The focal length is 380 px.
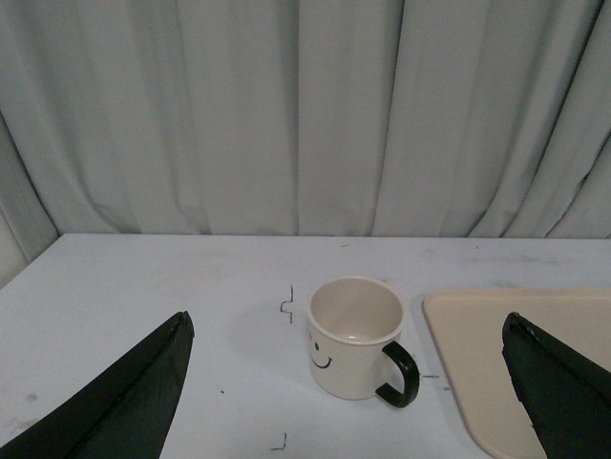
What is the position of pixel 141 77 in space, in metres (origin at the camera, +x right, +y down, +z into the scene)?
(-0.202, -0.194, 0.467)

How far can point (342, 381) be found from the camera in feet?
1.17

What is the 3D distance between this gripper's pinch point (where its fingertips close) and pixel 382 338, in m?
0.23

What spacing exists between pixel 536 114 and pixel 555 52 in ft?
0.24

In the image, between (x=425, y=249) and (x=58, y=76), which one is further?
(x=425, y=249)

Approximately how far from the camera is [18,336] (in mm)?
445

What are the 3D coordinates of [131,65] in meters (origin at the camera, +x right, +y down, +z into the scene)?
(-0.211, -0.206, 0.459)

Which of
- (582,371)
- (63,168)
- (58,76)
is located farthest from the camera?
(63,168)

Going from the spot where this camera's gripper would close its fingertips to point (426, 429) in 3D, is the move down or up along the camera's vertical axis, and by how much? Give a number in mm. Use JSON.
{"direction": "down", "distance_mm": 155}

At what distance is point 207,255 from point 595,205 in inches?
23.33

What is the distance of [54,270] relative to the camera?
55.5 centimetres

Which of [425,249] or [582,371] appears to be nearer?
[582,371]

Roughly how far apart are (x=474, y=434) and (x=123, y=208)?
0.56 m

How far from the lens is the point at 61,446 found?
0.193 ft

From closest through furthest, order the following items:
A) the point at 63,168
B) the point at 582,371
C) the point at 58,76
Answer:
the point at 582,371, the point at 58,76, the point at 63,168

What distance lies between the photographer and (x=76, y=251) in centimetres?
59.4

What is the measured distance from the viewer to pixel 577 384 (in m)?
0.07

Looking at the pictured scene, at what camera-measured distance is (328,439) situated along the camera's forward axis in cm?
33.6

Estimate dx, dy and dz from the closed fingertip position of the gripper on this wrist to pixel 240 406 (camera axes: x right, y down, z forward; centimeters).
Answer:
(-7.1, 14.3, 26.2)

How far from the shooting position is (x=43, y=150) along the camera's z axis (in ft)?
1.75

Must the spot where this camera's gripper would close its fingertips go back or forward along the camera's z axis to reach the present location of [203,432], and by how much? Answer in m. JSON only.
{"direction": "forward", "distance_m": 0.239}

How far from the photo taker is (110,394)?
0.07 m

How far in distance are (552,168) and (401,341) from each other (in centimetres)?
33.4

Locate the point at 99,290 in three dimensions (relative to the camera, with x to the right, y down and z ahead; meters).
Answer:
(-0.279, 0.075, 0.514)

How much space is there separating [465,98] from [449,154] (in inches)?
2.98

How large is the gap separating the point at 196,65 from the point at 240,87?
0.188 ft

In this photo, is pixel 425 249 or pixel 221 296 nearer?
pixel 221 296
